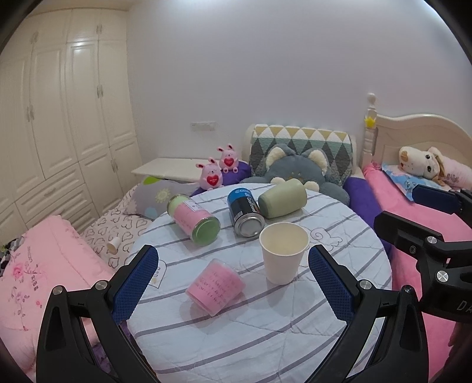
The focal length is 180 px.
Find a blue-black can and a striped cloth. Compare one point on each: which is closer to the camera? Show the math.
Blue-black can: pixel (248, 220), depth ≈ 35.1 cm
Striped cloth: pixel (274, 334), depth ≈ 18.8 cm
Depths: 18.8 < 35.1
Answer: striped cloth
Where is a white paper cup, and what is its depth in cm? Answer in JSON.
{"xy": [284, 241], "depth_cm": 27.8}
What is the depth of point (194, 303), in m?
0.243
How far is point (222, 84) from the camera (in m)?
1.210
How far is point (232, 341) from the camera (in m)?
0.185
